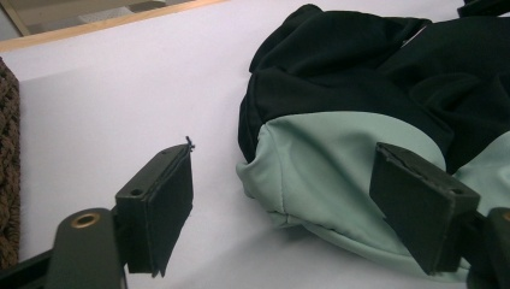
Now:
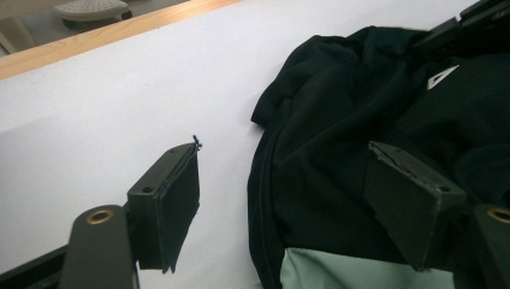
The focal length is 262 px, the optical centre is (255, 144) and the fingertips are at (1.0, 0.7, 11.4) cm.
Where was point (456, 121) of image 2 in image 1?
[418, 65]
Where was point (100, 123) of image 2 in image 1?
[123, 73]
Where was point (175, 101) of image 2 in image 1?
[187, 59]
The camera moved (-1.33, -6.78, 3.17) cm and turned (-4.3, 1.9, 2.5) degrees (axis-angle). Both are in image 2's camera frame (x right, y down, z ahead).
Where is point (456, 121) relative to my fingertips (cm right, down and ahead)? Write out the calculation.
Match in image 1: (418, 65)
Lens distortion: small
With the camera's turn undone = (418, 65) rotated by (4.3, -1.9, -2.5) degrees = (406, 38)
Shift in y = 38 - 121 = -83 px
Pixels from centre = 38 - 144 = -106 px
Depth = (focal length · move down - pixels from centre · move ahead) / shift = (262 · (-6.78) - (-106) · 3.17) / (-83) = (-1776.36 - (-336.02)) / (-83) = -1440.34 / (-83) = 17.4 cm
Right of the camera ≈ 13.5 cm
Down from the camera ≈ -1.6 cm
Offset = (right, down, depth) - fingertips = (13.5, -1.6, 17.4) - (1.0, 0.7, 11.4) = (12.5, -2.3, 6.0) cm
Between the fingers? no
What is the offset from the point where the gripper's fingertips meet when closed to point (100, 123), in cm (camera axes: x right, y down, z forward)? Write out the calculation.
Match in image 1: (123, 73)
Lens distortion: small
With the camera's turn undone = (123, 73) rotated by (4.3, -1.9, -2.5) degrees = (105, 56)
Shift in y = 56 - 123 = -67 px
Pixels from centre = 56 - 144 = -88 px
Depth = (focal length · move down - pixels from centre · move ahead) / shift = (262 · (-6.78) - (-88) · 3.17) / (-67) = (-1776.36 - (-278.96)) / (-67) = -1497.4 / (-67) = 22.3 cm
Right of the camera = (x - centre x) · depth / focal length = (100 - 255) · 22.3 / 262 = -13.2 cm
Down from the camera = (y - centre y) · depth / focal length = (123 - 144) · 22.3 / 262 = -1.8 cm
Offset = (right, down, depth) - fingertips = (-13.2, -1.8, 22.3) - (1.0, 0.7, 11.4) = (-14.2, -2.5, 10.9) cm
Between the fingers? no
